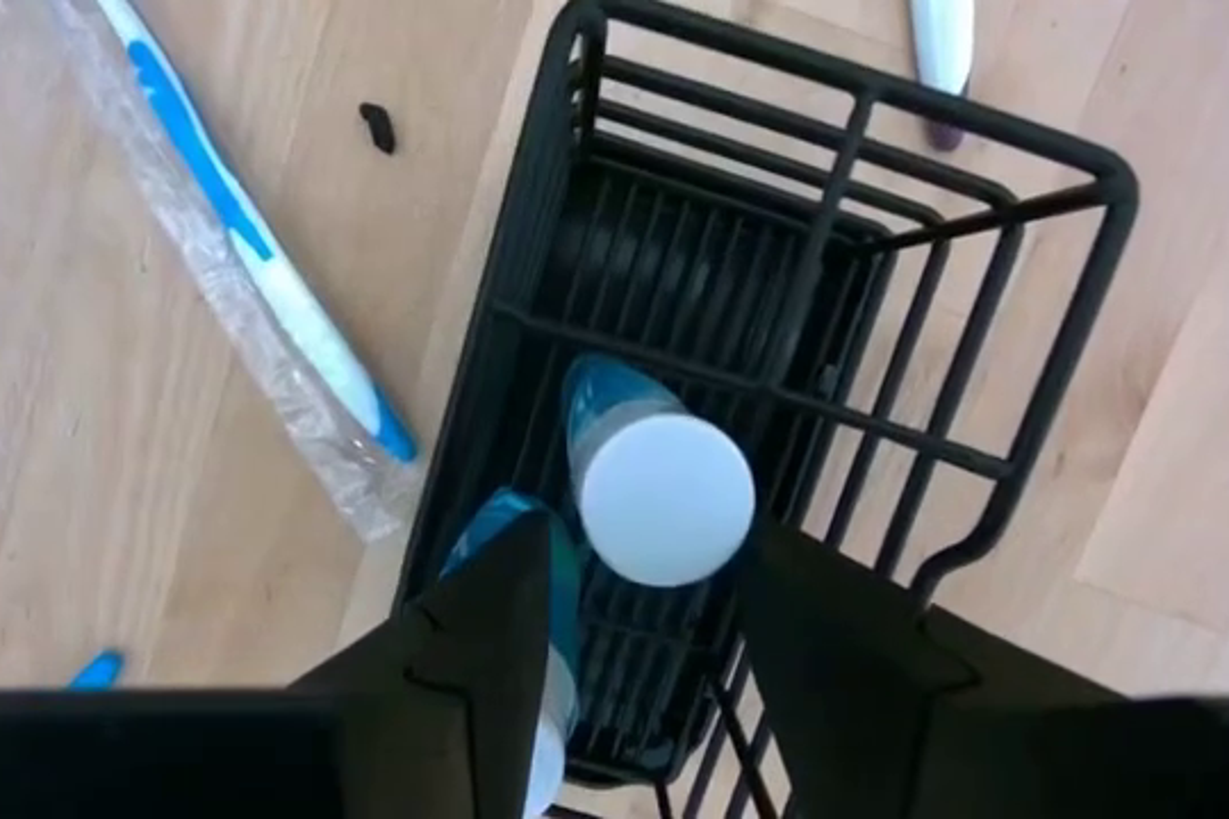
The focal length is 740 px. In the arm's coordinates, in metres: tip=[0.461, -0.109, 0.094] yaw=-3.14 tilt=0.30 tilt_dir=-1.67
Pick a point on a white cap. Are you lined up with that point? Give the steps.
White cap: pixel (667, 494)
Spot straight below the gripper: (641, 537)
Offset right in the picture ≈ 0.002 m
Offset up in the picture ≈ 0.009 m
Picture right, in the arm's axes = (cos(yaw), sin(yaw)) = (cos(-3.14), sin(-3.14)) = (-1.000, -0.002)
Picture up, in the arm's axes = (-sin(yaw), cos(yaw)) = (0.002, -1.000)
Move = offset right × picture right + offset up × picture up = 0.002 × (-1.000, -0.002) + 0.009 × (0.002, -1.000) = (-0.002, -0.009) m
New position = tip + move = (0.461, -0.109) + (-0.002, -0.009) = (0.459, -0.118) m
Length of the move = √((-0.002)² + (-0.009)²) = 0.009 m
Lined up (within 0.02 m)? 0.009 < 0.02, so yes
